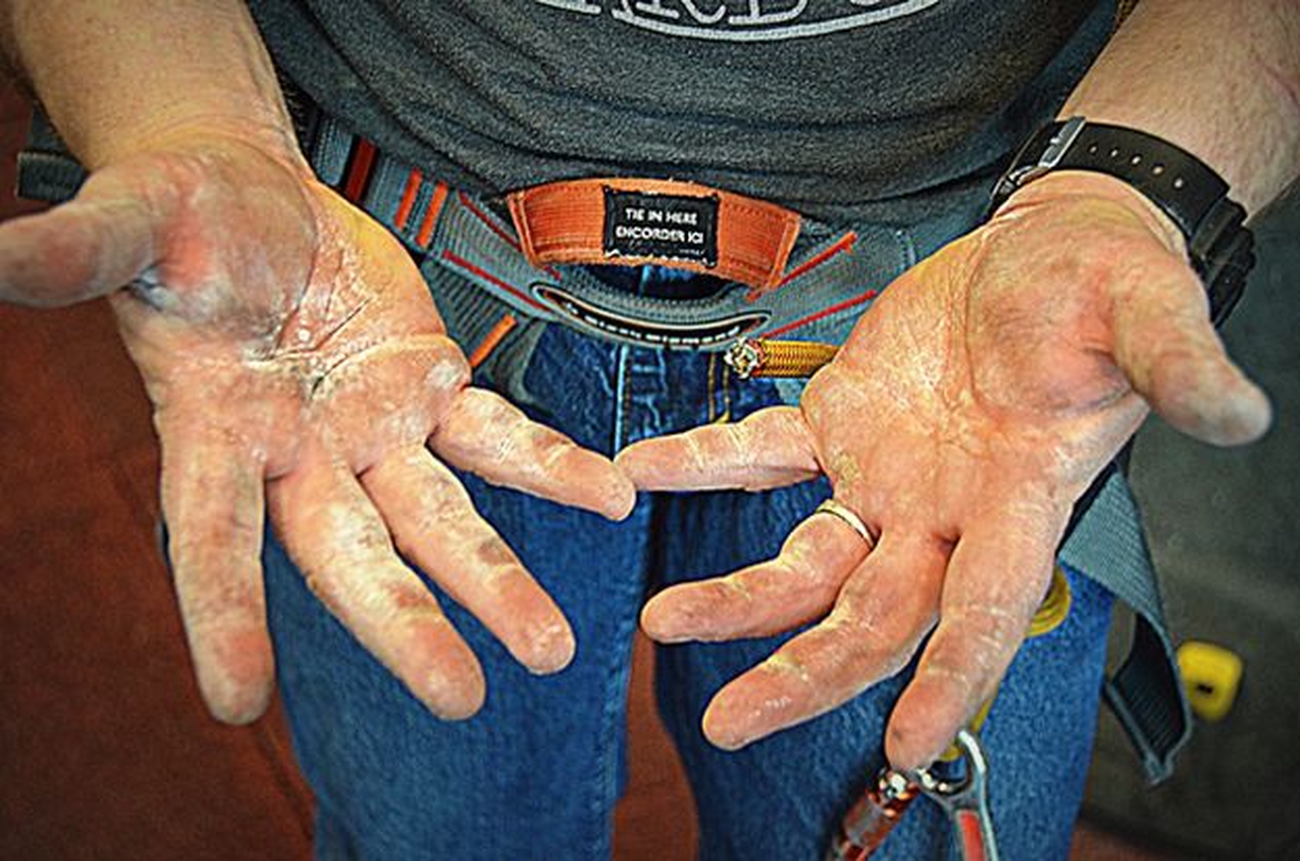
For this photo, is the wristwatch or the spot at pixel (595, 414) closer to the camera?

the wristwatch

What's the camera depth reading for the spot at pixel (471, 425)?

approximately 74 cm

Find the depth of the spot at pixel (365, 275).

approximately 74 cm

What's the range from the camera to the spot at pixel (793, 206)?

approximately 80 cm

